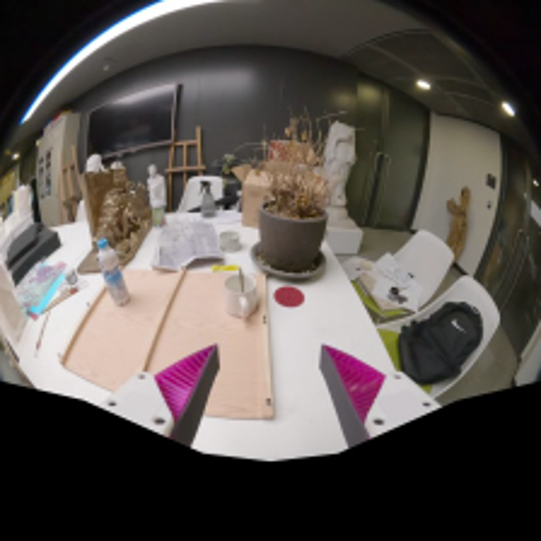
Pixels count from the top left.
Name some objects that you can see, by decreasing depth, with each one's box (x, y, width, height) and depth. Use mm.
white statue: [147, 164, 20, 63]; 2160 mm
white statue: [324, 121, 33, 101]; 1997 mm
white chair: [176, 176, 46, 37]; 1875 mm
white chair: [394, 229, 60, 78]; 1114 mm
cardboard box: [242, 169, 28, 58]; 915 mm
brown sculpture: [77, 169, 75, 104]; 721 mm
red round coaster: [275, 287, 29, 20]; 616 mm
potted dried plant: [258, 116, 70, 157]; 592 mm
wooden board: [63, 270, 210, 148]; 512 mm
white mug: [225, 275, 33, 44]; 501 mm
plastic water bottle: [97, 239, 33, 68]; 487 mm

